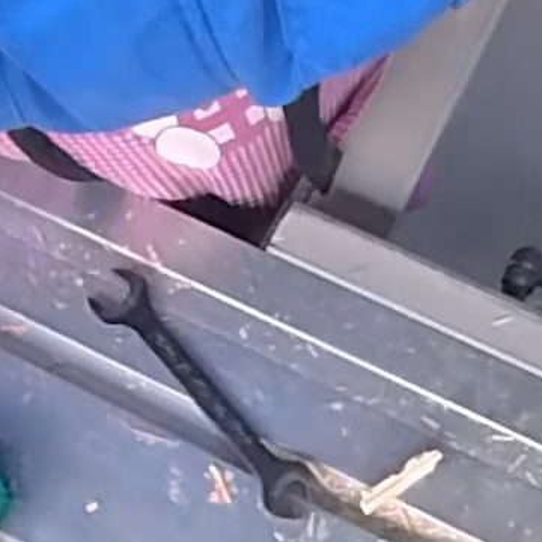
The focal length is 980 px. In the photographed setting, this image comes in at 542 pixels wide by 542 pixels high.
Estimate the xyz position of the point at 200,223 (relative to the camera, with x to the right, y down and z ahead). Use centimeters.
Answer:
(-4.3, -3.0, 61.3)

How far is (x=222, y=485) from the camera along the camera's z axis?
54.6cm

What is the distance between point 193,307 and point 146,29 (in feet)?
1.046

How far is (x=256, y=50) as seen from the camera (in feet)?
0.995

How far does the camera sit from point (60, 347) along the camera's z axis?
1.905ft

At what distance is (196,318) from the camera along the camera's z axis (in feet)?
1.911

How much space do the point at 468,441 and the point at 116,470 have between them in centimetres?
19.6

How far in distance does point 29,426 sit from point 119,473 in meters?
0.057

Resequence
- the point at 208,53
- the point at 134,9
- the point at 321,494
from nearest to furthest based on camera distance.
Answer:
the point at 134,9, the point at 208,53, the point at 321,494

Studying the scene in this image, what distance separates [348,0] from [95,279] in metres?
0.344

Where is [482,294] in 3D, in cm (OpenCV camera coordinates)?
(12.6, 1.4, 57.9)

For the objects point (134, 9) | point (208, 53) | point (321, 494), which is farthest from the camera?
point (321, 494)

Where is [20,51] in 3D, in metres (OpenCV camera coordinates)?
(-0.073, -0.064, 0.287)

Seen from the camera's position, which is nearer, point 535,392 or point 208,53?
point 208,53

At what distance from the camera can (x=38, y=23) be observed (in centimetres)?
27.0

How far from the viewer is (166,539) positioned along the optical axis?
53.7 cm

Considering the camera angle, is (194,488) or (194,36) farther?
(194,488)

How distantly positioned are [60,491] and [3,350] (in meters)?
0.089

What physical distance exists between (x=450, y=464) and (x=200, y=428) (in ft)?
0.462

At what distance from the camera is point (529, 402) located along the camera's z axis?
556mm

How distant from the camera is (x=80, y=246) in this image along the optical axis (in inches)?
23.60

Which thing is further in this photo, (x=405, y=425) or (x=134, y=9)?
(x=405, y=425)

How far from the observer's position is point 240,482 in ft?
1.787
